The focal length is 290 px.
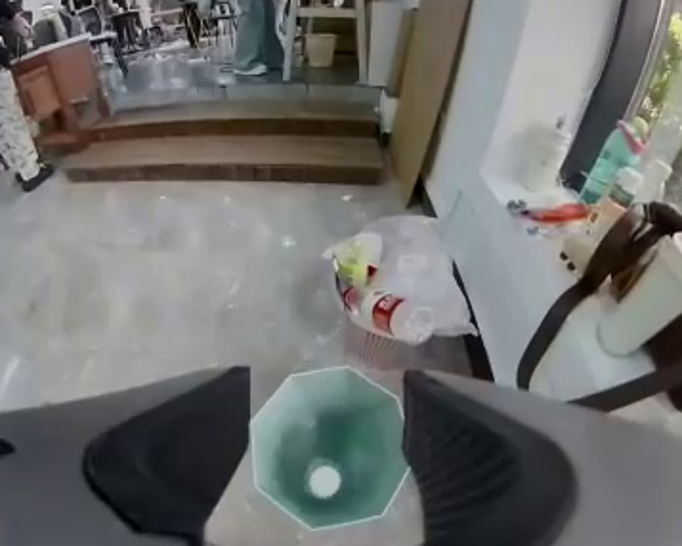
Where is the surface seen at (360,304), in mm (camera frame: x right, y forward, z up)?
(35, 528, -58)

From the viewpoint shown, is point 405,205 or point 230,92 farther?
point 230,92

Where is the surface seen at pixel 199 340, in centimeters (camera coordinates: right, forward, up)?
(-38.4, 74.2, -19.4)

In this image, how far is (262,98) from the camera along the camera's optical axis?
149.3 cm

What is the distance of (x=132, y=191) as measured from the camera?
3.770 feet

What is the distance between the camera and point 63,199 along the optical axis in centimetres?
108.4

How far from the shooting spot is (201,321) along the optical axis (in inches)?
30.66

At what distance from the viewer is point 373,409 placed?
0.47 meters

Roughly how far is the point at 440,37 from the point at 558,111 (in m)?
0.56

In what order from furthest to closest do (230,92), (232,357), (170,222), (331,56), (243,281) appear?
1. (331,56)
2. (230,92)
3. (170,222)
4. (243,281)
5. (232,357)

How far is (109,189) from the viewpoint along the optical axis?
45.33 inches

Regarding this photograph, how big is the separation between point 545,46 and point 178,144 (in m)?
1.58

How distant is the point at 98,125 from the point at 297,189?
1.41 meters

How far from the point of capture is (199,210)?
108.8 cm

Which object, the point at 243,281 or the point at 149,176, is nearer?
the point at 243,281

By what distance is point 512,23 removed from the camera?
43.9 centimetres

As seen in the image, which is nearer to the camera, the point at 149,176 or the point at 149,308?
the point at 149,308

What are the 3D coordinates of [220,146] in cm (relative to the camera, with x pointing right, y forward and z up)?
(-60.8, 129.1, 63.4)

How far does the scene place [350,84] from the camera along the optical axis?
5.017ft

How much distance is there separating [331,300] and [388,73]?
1394 mm

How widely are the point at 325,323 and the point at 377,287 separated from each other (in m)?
0.32

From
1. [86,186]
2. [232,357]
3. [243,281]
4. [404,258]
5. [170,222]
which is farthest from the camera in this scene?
[86,186]

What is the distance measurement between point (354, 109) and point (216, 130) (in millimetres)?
775
